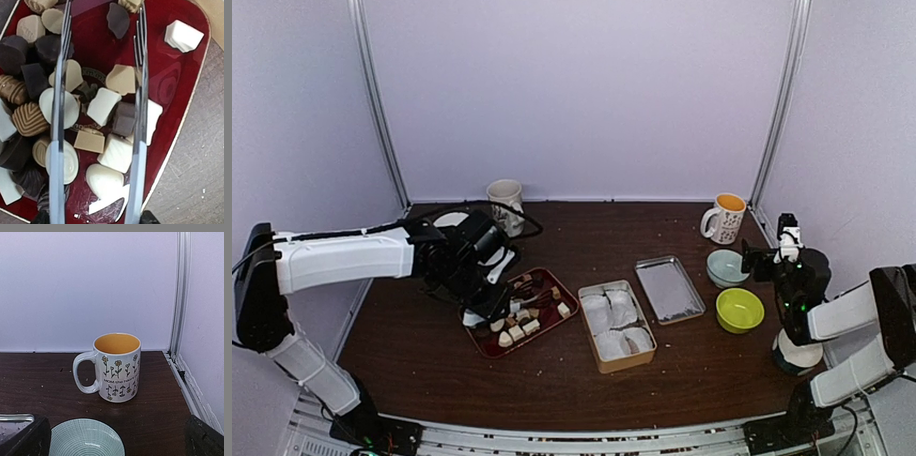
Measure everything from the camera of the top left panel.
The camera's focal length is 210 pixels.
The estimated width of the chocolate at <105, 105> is 1.7 cm.
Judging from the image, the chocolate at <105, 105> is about 2.5 cm long.
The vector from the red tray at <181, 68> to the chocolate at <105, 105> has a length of 8.2 cm.
